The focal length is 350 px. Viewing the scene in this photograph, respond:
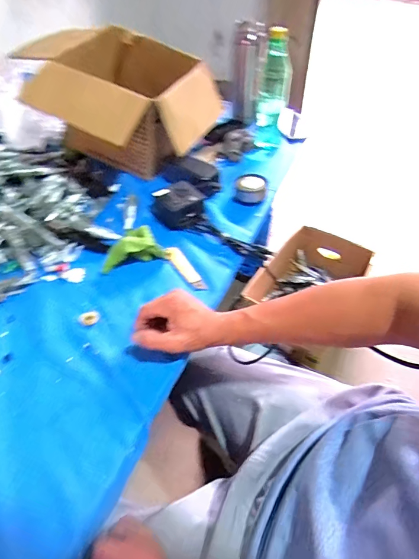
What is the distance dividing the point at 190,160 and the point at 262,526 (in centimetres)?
60.8

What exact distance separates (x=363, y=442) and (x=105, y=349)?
1.105ft

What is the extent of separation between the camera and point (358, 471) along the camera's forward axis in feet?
1.167

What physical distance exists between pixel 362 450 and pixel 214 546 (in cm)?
20.2

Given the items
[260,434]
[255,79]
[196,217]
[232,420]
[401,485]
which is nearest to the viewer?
[401,485]

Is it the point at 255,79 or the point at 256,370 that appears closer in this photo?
the point at 256,370

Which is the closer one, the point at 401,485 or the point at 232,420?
the point at 401,485

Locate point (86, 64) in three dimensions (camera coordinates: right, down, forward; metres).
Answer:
(-0.276, -0.482, 0.782)

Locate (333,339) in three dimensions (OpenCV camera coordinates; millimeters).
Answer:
(150, 73, 423)

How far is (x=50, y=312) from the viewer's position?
520 mm

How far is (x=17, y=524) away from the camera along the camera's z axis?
34.8 cm

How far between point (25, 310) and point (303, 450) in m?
0.435

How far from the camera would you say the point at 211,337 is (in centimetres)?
44.7

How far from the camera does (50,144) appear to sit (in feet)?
2.709

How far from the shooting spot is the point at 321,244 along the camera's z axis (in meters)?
1.267

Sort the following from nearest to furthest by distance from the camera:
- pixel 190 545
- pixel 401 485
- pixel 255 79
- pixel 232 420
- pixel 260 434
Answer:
pixel 401 485 → pixel 190 545 → pixel 260 434 → pixel 232 420 → pixel 255 79

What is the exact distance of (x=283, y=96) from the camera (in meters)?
0.755

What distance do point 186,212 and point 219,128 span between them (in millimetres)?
322

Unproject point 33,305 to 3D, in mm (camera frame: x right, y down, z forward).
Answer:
(-266, 40, 527)

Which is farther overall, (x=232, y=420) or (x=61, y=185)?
(x=61, y=185)

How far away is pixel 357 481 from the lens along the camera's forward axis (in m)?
0.349

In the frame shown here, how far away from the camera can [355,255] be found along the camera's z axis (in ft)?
4.120

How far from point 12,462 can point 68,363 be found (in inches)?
4.91
